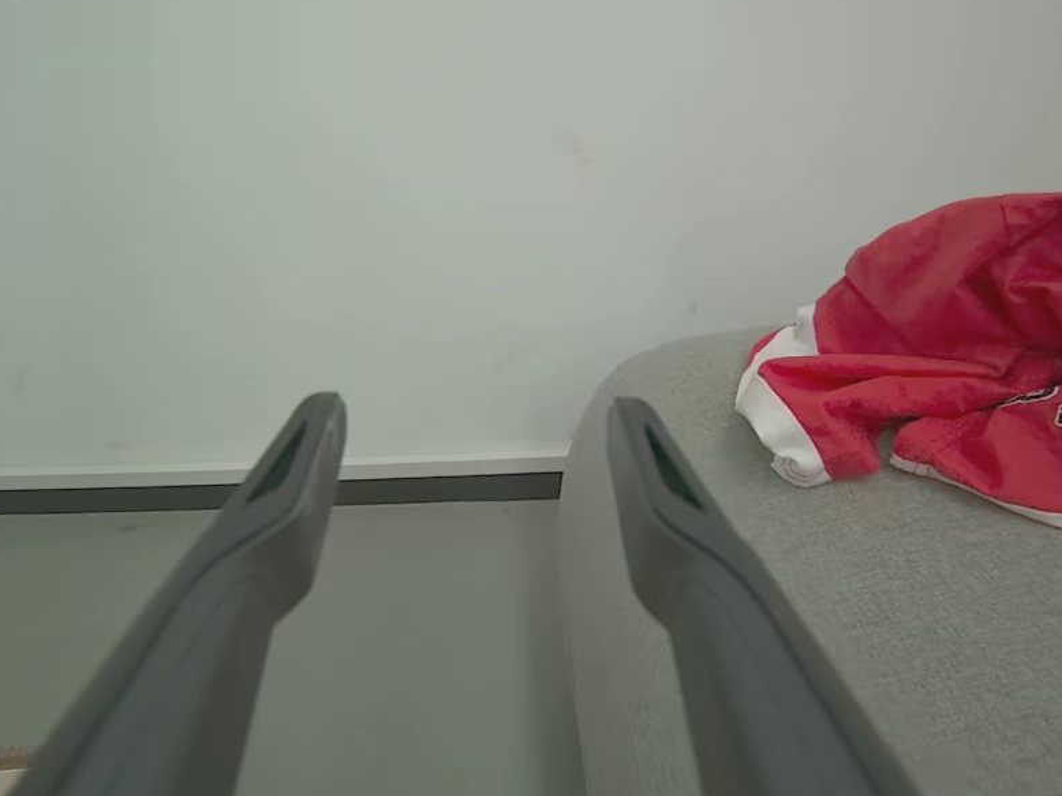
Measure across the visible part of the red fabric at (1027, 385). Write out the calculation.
Real span ≈ 13.0 cm
Opposite edges: (1009, 502), (1059, 194)
Span in pixels = sqrt((1059 - 1009)^2 + (502 - 194)^2) = 312 px
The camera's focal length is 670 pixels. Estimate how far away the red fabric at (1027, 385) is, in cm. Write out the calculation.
Distance = focal length * real span / span in pixels = 670 * 13.0 / 312 = 27.9 cm
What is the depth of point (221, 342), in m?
0.736
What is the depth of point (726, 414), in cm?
37.9
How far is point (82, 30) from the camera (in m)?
0.587
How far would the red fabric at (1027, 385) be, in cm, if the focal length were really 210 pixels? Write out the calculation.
Distance = focal length * real span / span in pixels = 210 * 13.0 / 312 = 8.8 cm
